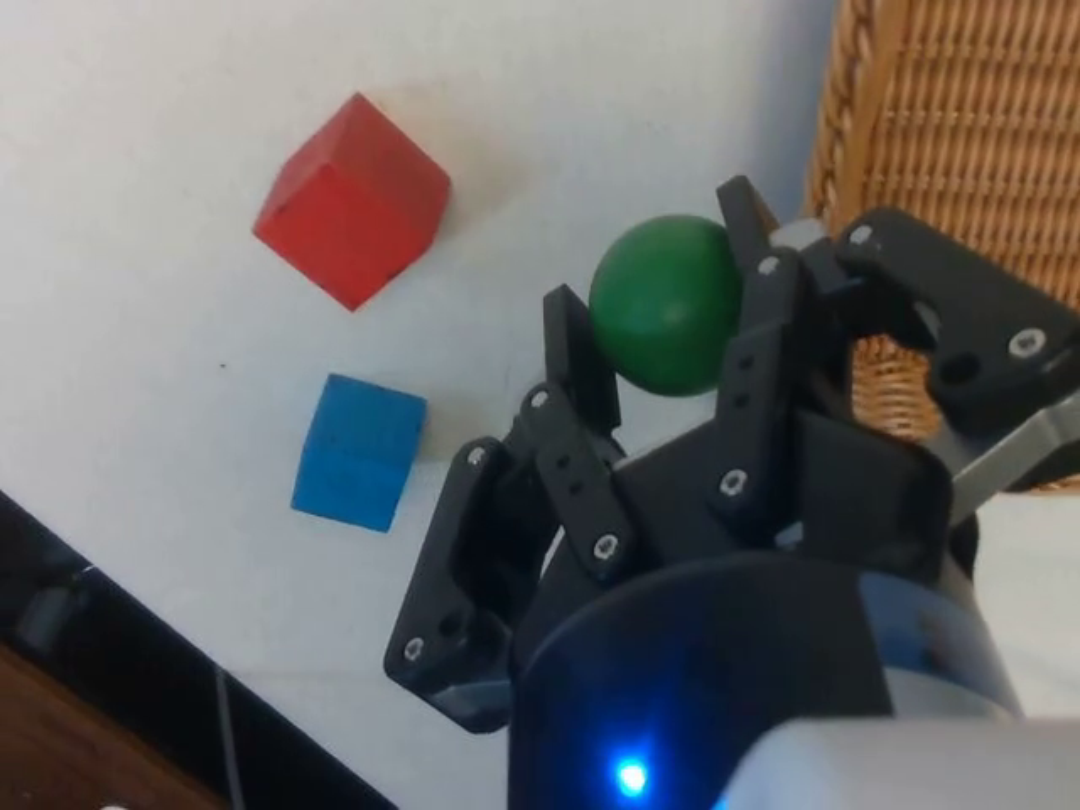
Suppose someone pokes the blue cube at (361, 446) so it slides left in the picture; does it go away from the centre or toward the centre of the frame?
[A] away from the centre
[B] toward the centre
[A]
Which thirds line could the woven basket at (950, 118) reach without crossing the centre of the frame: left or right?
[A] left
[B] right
[B]
